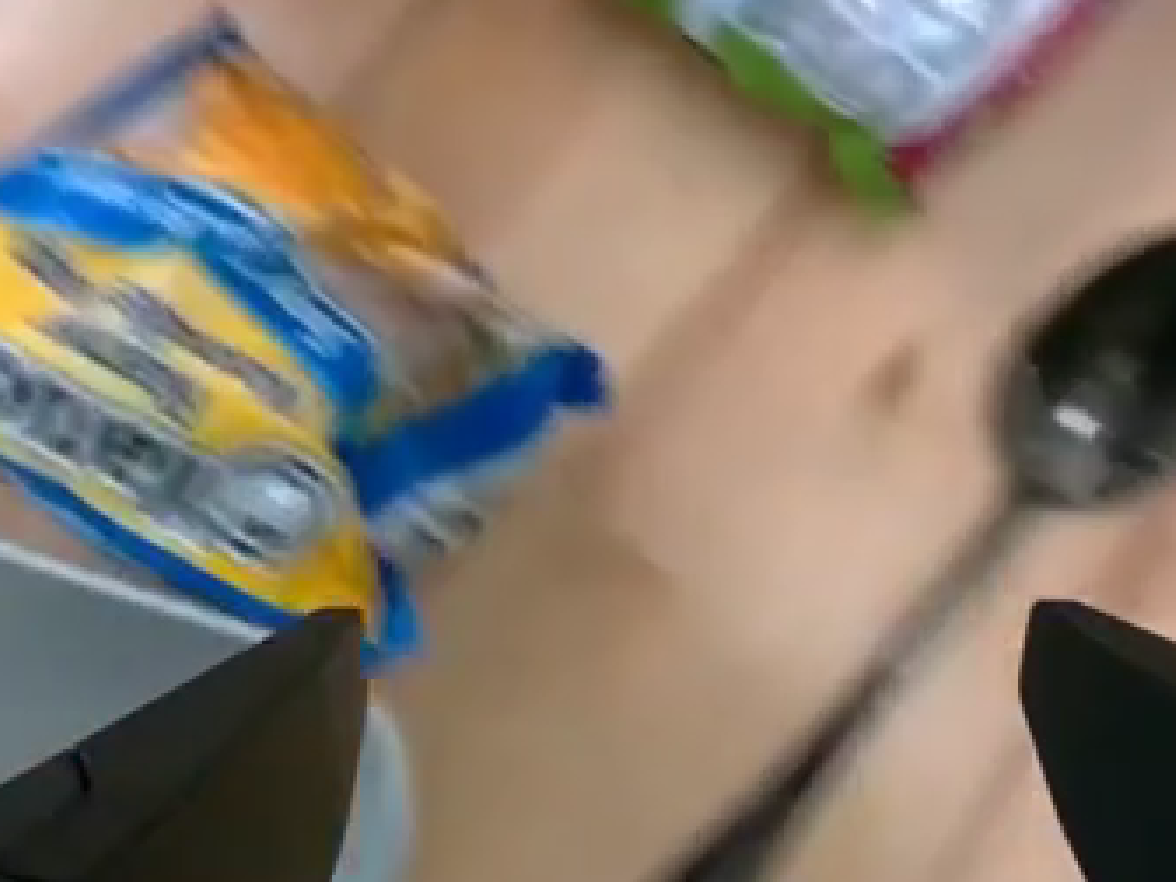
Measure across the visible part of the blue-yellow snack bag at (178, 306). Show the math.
Physical size ≈ 9.5 cm
Endpoints: (29, 496), (324, 122)
Apparent size = √((324 − 29)² + (496 − 122)²) = 476 px
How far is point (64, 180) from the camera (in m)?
0.214
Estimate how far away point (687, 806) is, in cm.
24.3
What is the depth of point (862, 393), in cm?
25.8
